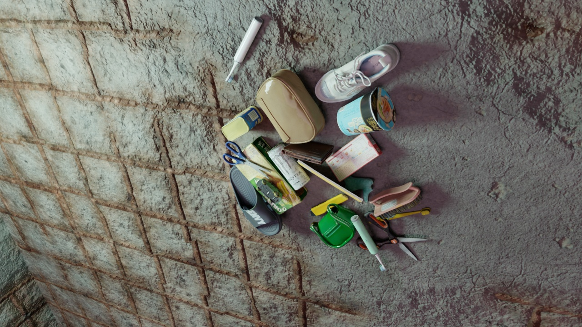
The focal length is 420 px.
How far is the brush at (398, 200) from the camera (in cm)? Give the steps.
Edges: (374, 208), (421, 192)
Real span across the view ≈ 13.9 cm
Span in the image = √((421 - 374)² + (208 - 192)²) = 50 px
Depth = focal length · real span / span in the image = 420 · 13.9 / 50 = 116.8 cm
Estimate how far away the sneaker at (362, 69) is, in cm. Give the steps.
Edges: (316, 96), (399, 52)
Real span across the view ≈ 23.3 cm
Span in the image = √((399 - 316)² + (96 - 52)²) = 94 px
Depth = focal length · real span / span in the image = 420 · 23.3 / 94 = 104.1 cm
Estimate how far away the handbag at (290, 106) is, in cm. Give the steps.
Edges: (270, 76), (312, 140)
Real span across the view ≈ 21.0 cm
Span in the image = √((312 - 270)² + (140 - 76)²) = 77 px
Depth = focal length · real span / span in the image = 420 · 21.0 / 77 = 114.5 cm
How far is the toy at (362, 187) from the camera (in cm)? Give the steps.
Edges: (343, 182), (373, 182)
Real span across the view ≈ 8.8 cm
Span in the image = 373 - 343 = 30 px
Depth = focal length · real span / span in the image = 420 · 8.8 / 30 = 123.2 cm
